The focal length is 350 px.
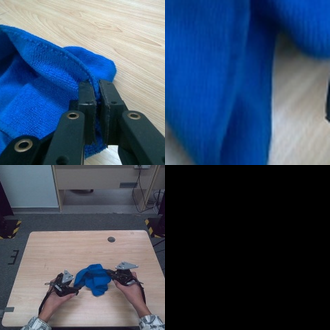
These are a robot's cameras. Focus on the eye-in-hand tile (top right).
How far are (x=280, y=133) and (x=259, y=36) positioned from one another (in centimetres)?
4.4

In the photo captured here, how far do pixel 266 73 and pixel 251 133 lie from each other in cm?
3.0

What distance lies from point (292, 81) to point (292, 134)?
0.024 m

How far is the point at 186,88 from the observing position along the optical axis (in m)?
0.118

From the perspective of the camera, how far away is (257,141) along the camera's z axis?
0.139m

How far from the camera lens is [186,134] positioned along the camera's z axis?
119 mm

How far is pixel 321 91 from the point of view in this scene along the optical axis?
159 mm

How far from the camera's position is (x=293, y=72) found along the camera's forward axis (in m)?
0.161

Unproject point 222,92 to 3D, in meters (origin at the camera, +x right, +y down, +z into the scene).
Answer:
(-0.008, 0.003, 0.115)

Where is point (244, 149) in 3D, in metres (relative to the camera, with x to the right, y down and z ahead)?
(-0.002, 0.024, 0.135)

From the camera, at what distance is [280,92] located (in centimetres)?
15.5

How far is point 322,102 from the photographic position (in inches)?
6.15

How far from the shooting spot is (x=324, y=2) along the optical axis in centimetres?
16.1

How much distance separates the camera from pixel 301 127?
14.9 cm

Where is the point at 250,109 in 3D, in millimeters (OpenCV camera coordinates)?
(0, 10, 141)
